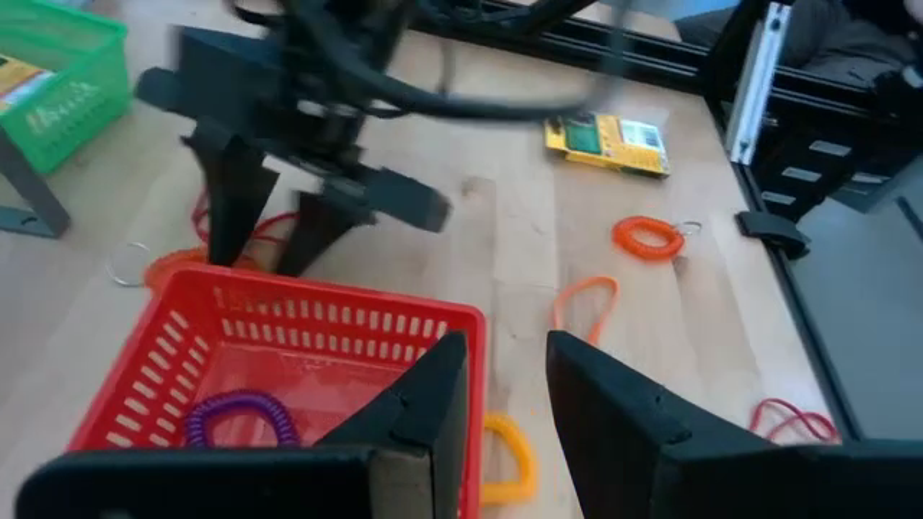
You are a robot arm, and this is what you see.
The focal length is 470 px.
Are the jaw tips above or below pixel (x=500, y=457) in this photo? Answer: Above
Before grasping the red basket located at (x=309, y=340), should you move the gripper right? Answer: No
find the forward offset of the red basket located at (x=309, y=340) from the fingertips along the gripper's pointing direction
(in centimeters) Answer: ~12.4 cm
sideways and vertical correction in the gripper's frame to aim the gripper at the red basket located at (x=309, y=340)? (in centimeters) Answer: Left 9.4 cm, then down 6.9 cm
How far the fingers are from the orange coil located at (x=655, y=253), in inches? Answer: ~10.9 in
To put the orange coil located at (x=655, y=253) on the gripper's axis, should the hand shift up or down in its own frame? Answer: Down
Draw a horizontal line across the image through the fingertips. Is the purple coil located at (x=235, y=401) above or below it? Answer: Below
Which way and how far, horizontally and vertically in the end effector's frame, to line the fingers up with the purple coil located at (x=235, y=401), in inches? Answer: Left 4.9 in, then down 3.4 in
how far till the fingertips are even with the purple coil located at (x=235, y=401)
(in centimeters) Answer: ~9.6 cm
